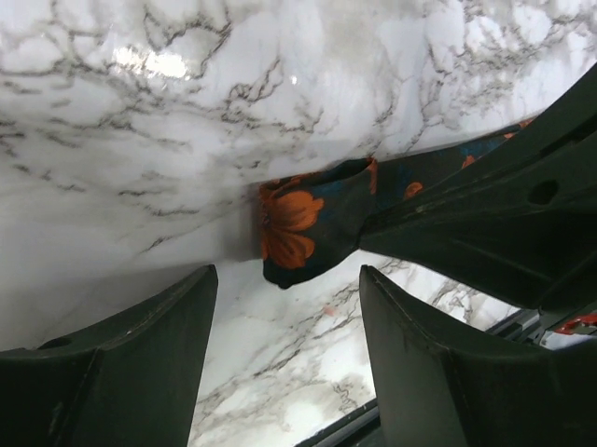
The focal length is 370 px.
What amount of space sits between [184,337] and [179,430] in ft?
0.086

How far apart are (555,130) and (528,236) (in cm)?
4.0

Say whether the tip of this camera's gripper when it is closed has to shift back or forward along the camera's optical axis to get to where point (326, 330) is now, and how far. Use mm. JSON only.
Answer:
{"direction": "forward", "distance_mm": 67}

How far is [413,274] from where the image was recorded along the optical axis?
0.265m

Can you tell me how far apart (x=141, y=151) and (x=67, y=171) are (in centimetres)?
2.3

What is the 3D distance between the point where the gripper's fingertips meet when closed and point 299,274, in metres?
0.009

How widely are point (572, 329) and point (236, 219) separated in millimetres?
142

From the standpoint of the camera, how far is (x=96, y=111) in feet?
0.366

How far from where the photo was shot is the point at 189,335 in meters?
0.113

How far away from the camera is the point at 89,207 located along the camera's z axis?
0.118m

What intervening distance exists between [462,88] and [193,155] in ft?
0.630

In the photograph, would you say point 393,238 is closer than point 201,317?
No

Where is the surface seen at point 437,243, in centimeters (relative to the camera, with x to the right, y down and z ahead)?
(5.8, 0.7, 15.7)

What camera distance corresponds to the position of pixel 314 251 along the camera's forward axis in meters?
0.142

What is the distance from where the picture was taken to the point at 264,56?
14.3cm

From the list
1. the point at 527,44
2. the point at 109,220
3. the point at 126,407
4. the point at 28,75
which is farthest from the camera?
the point at 527,44

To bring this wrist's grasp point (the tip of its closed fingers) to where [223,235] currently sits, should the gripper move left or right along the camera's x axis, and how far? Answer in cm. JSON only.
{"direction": "left", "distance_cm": 2.6}

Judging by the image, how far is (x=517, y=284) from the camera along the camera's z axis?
0.155 m

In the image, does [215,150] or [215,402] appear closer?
[215,150]

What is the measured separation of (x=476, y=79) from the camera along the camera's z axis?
0.249 metres

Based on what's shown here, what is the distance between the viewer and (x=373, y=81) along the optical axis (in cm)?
18.6

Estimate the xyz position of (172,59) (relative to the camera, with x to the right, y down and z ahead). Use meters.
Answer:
(-0.043, -0.057, 0.122)

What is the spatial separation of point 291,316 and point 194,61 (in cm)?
12.8

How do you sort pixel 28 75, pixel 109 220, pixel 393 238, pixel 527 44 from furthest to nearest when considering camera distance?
pixel 527 44, pixel 393 238, pixel 109 220, pixel 28 75

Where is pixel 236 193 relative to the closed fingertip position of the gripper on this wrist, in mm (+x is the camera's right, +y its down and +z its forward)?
(-20, -33, 2)

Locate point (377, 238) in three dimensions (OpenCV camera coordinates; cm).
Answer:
(3.4, 0.5, 16.5)

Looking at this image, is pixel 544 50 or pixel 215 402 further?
pixel 544 50
